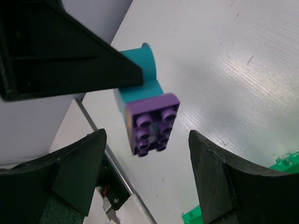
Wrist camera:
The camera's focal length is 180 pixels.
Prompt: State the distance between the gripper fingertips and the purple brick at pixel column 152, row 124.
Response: 3.3 cm

